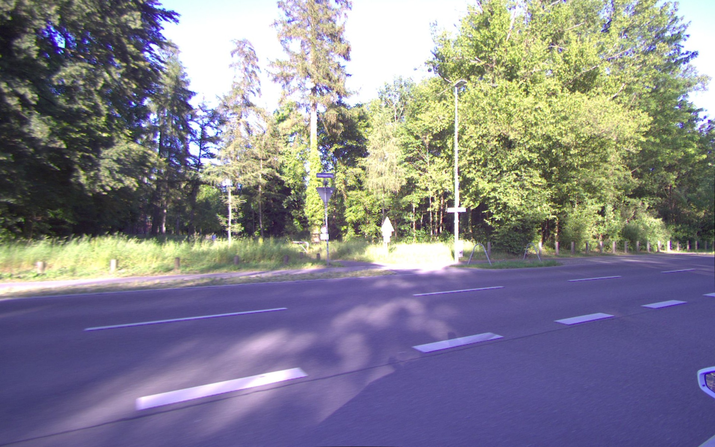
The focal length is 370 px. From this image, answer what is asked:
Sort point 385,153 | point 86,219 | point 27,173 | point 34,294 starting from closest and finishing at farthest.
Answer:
point 34,294 < point 27,173 < point 385,153 < point 86,219

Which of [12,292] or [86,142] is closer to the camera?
[12,292]

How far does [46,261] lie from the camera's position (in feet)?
38.9

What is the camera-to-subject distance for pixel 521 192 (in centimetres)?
1921

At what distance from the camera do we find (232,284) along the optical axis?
902 centimetres

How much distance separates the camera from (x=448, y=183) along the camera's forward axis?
766 inches

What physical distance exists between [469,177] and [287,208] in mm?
42566

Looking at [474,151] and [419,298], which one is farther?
[474,151]

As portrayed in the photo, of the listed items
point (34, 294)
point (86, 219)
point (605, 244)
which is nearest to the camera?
point (34, 294)

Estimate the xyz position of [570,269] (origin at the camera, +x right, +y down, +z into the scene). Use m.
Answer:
(8.09, 1.59, 14.09)

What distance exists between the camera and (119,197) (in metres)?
18.2

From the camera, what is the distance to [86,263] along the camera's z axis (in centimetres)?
1218

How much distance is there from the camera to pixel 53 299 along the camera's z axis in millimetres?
6902

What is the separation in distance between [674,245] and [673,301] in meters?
31.7

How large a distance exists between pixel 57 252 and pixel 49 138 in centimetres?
407

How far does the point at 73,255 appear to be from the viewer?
40.0ft

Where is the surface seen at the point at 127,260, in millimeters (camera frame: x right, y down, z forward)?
(-7940, 1111, 12496)

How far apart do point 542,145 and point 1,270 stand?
22.0 meters

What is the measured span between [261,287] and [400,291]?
3233 mm

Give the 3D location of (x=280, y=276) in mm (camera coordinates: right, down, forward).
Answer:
(-2330, 1416, 10710)

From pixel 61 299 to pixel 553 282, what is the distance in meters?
11.6

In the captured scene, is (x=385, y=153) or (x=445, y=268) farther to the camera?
(x=385, y=153)

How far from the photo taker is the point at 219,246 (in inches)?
566
